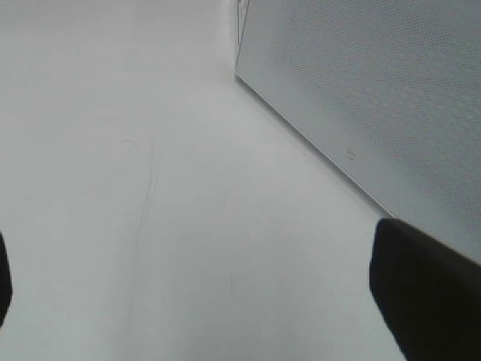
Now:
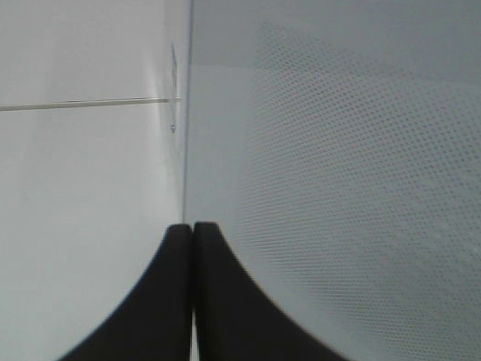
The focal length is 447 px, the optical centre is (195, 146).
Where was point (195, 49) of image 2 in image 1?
out of view
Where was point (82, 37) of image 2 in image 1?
out of view
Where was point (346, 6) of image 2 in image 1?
out of view
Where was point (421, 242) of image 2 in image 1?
[357, 49]
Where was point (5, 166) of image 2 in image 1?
[122, 8]
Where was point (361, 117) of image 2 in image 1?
out of view
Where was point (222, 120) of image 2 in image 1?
out of view
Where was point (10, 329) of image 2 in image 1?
[130, 93]
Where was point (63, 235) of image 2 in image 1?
[160, 53]
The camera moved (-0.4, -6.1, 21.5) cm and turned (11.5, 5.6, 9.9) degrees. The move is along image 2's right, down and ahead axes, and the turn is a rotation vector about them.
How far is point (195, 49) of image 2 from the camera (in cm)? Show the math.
Same point in image 1: out of view, so can't triangulate
Estimated depth ~ 23.6 cm
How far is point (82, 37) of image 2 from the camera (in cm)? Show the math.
Same point in image 1: out of view, so can't triangulate
Estimated depth ~ 67.6 cm
